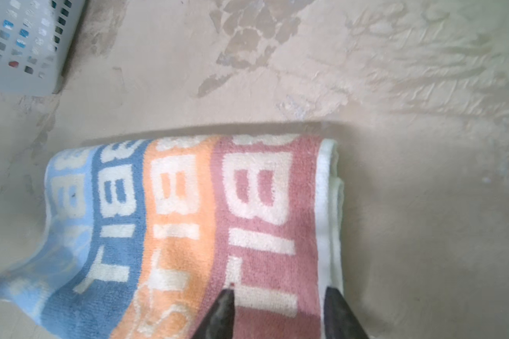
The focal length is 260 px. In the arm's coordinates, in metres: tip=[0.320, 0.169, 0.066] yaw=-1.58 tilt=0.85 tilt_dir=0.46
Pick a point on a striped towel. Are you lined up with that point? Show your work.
Striped towel: at (193, 229)
Going straight down, the gripper lands at: (312, 287)
Gap right in the image ≈ -0.076 m
Gap up in the image ≈ 0.025 m
Image right, in the arm's axes = (cos(yaw), sin(yaw)) = (cos(-1.58), sin(-1.58)) = (-0.009, -1.000)
Image up, in the arm's axes = (-sin(yaw), cos(yaw)) = (1.000, -0.009)
Move = gap right × image right + gap up × image up = -0.076 × (-0.009, -1.000) + 0.025 × (1.000, -0.009) = (0.026, 0.076) m
New position = tip + move = (0.320, 0.169) + (0.026, 0.076) = (0.346, 0.245) m
Length of the move = √(0.026² + 0.076²) = 0.080 m
Lined up (within 0.02 m)? 0.080 ≥ 0.02, so no
